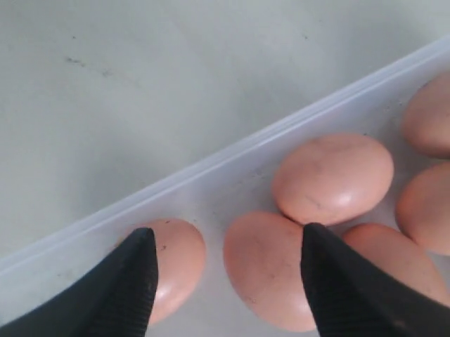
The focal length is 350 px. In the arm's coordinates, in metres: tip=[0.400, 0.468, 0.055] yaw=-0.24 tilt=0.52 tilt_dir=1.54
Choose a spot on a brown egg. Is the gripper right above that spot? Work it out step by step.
Brown egg: at (336, 177)
Where the gripper would land: (235, 242)
Gap right in the picture ~ 0.043 m
Gap up in the picture ~ 0.029 m
Picture right, in the arm's axes = (cos(yaw), sin(yaw)) = (cos(-0.24), sin(-0.24)) = (0.971, -0.238)
Picture up, in the arm's axes = (-sin(yaw), cos(yaw)) = (0.238, 0.971)
Move = gap right * picture right + gap up * picture up = 0.043 * (0.971, -0.238) + 0.029 * (0.238, 0.971) = (0.049, 0.018) m
Goal = tip + move = (0.400, 0.468) + (0.049, 0.018) = (0.449, 0.486) m
Distance to move = sqrt(0.049**2 + 0.018**2) = 0.052 m
Lined up (within 0.02 m)? 0.052 >= 0.02, so no
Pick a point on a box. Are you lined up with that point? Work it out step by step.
Box: at (227, 185)
Where the gripper would land: (235, 242)
Gap right in the picture ~ -0.008 m
Gap up in the picture ~ 0.028 m
Picture right, in the arm's axes = (cos(yaw), sin(yaw)) = (cos(-0.24), sin(-0.24)) = (0.971, -0.238)
Picture up, in the arm's axes = (-sin(yaw), cos(yaw)) = (0.238, 0.971)
Move = gap right * picture right + gap up * picture up = -0.008 * (0.971, -0.238) + 0.028 * (0.238, 0.971) = (-0.001, 0.029) m
Goal = tip + move = (0.400, 0.468) + (-0.001, 0.029) = (0.399, 0.497) m
Distance to move = sqrt((-0.001)**2 + 0.029**2) = 0.029 m
Lined up (within 0.02 m)? 0.029 >= 0.02, so no
